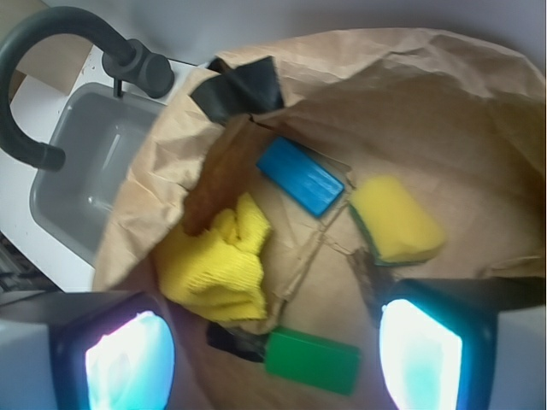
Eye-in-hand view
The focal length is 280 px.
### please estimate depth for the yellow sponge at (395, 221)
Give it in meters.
About 0.163 m.

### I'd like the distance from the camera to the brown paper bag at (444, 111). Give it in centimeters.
Roughly 15.6 cm from the viewpoint.

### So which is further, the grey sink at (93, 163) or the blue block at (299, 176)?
The more distant is the grey sink.

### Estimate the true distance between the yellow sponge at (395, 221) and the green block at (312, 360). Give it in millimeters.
That's roughly 106 mm.

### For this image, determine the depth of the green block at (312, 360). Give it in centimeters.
Around 18.6 cm.

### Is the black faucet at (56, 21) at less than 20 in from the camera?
Yes

